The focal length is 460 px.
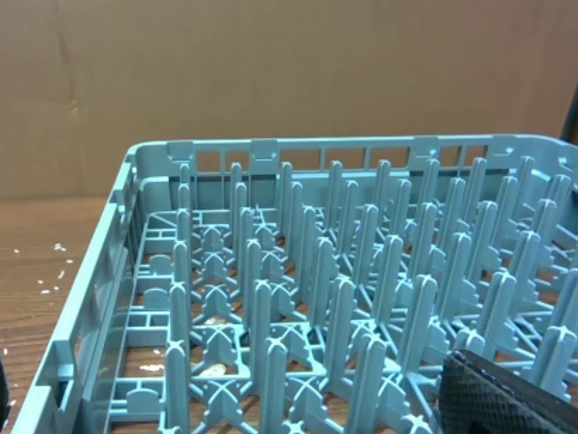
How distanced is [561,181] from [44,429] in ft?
1.794

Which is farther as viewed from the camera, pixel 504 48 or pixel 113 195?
pixel 504 48

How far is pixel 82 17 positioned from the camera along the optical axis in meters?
0.495

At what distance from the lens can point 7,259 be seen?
444 millimetres

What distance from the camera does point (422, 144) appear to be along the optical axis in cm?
54.2

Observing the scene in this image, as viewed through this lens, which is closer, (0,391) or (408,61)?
(0,391)

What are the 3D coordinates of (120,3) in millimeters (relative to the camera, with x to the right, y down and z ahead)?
(-195, -247, 498)

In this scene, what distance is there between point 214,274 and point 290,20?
0.320m

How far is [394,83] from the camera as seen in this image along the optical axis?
0.610 meters

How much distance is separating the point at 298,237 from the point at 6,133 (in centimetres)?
39.9

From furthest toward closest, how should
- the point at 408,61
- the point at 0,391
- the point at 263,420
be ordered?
the point at 408,61 → the point at 263,420 → the point at 0,391

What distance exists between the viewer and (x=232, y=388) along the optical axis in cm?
30.7

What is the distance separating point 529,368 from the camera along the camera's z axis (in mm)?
355

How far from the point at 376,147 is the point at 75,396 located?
1.367 feet

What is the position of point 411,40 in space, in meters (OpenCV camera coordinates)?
(0.149, -0.220, 0.589)

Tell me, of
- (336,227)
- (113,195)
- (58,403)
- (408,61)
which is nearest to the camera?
(58,403)

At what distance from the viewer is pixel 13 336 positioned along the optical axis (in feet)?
1.136

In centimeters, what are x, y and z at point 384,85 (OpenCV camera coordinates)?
(12.1, -17.0, 60.9)

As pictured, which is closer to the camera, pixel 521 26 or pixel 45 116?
pixel 45 116

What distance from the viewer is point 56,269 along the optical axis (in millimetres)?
435

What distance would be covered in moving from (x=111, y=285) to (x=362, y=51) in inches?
17.14

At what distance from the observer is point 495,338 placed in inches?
13.31

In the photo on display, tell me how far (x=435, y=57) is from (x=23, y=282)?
1.803 ft
